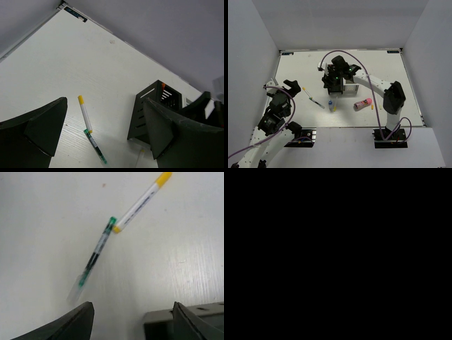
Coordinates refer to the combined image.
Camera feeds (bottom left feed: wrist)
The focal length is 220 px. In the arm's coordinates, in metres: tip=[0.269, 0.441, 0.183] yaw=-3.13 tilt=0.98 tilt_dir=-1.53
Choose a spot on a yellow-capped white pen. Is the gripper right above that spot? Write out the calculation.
Yellow-capped white pen: at (141, 200)
Where the gripper would land: (142, 305)
Error right in the image ~ -0.001 m
Error up in the image ~ 0.156 m
Image right, in the arm's axes = (cos(yaw), sin(yaw)) = (cos(-3.13), sin(-3.13)) = (-1.000, -0.012)
Image up, in the arm's axes = (-sin(yaw), cos(yaw)) = (0.012, -1.000)
Move = error right * image right + error up * image up = -0.001 * (-1.000, -0.012) + 0.156 * (0.012, -1.000) = (0.003, -0.156) m
Target = tip + move = (0.269, 0.441) + (0.003, -0.156) = (0.272, 0.285) m
Length of the move = sqrt(0.003**2 + (-0.156)**2) = 0.156 m
Lined up (within 0.02 m)? 0.156 >= 0.02, so no
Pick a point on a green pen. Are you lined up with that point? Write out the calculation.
Green pen: at (95, 255)
Where the gripper would land: (142, 305)
Error right in the image ~ -0.069 m
Error up in the image ~ 0.072 m
Image right, in the arm's axes = (cos(yaw), sin(yaw)) = (cos(-3.13), sin(-3.13)) = (-1.000, -0.012)
Image up, in the arm's axes = (-sin(yaw), cos(yaw)) = (0.012, -1.000)
Move = error right * image right + error up * image up = -0.069 * (-1.000, -0.012) + 0.072 * (0.012, -1.000) = (0.070, -0.071) m
Target = tip + move = (0.269, 0.441) + (0.070, -0.071) = (0.339, 0.370) m
Length of the move = sqrt(0.070**2 + (-0.071)**2) = 0.100 m
Lined up (within 0.02 m)? 0.100 >= 0.02, so no
